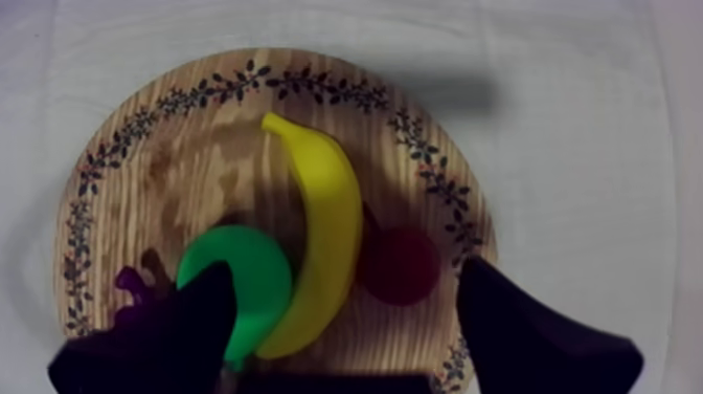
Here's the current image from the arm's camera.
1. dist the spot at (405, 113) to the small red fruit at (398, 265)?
About 3.8 inches.
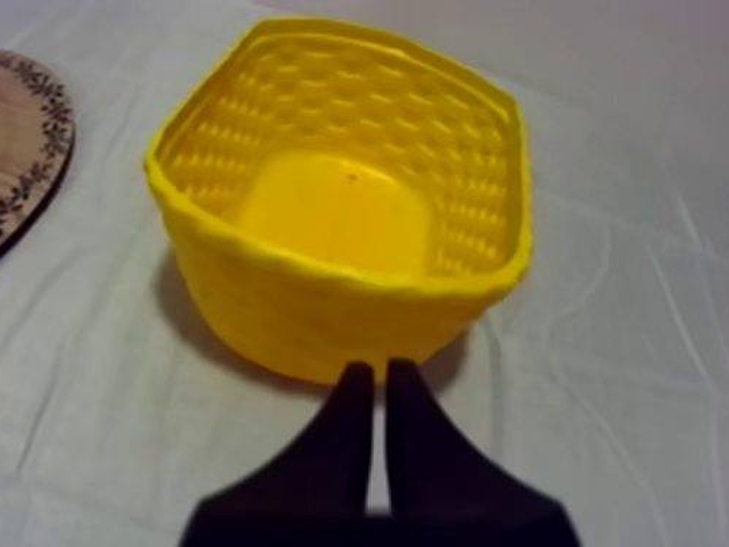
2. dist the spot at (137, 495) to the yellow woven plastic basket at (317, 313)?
About 4.8 inches.
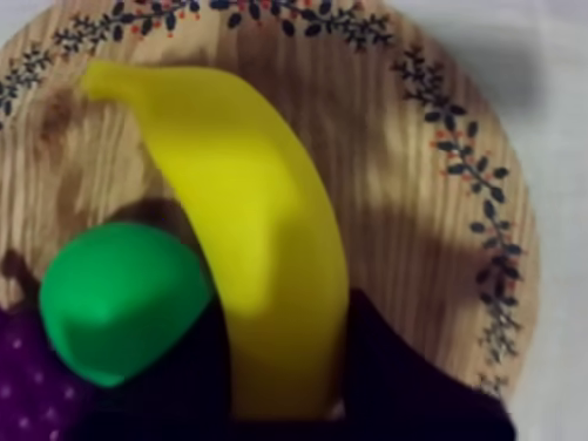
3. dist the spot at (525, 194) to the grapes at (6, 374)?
About 9.1 inches.
